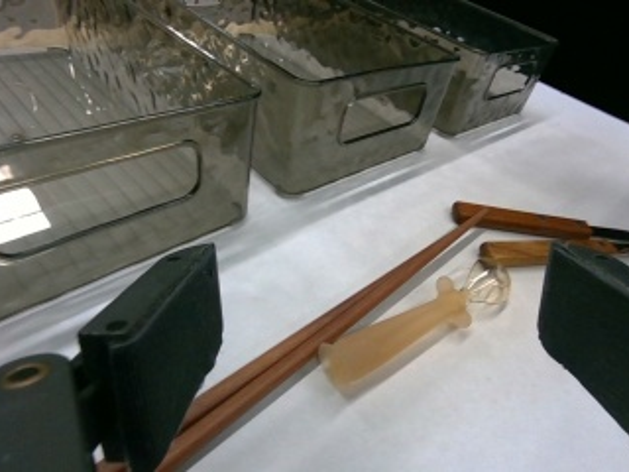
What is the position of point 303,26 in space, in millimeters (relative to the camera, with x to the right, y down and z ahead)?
(-10, -207, 422)

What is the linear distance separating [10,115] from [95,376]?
0.961 feet

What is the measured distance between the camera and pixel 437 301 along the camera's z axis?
0.209 metres

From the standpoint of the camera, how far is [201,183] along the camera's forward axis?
208 millimetres

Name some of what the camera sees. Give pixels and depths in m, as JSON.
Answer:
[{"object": "translucent amber utensil", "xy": [403, 333], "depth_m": 0.194}, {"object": "wood-handled fork", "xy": [531, 254], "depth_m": 0.251}, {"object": "wood-handled knife", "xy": [531, 223], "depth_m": 0.280}]

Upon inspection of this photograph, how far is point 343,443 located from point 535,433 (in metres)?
0.085

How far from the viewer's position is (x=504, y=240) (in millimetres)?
276

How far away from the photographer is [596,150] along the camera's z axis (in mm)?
414

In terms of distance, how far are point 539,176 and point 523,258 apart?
0.139m

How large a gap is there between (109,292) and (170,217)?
0.043 metres

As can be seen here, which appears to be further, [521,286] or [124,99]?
[124,99]

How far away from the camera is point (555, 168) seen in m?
0.368

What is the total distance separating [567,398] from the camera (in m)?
0.191

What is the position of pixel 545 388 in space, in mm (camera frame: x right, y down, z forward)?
(109, 72, 193)

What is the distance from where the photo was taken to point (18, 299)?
17.8 cm

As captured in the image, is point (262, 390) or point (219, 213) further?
point (219, 213)

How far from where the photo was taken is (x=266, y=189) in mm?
275

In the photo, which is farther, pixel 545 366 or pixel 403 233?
pixel 403 233
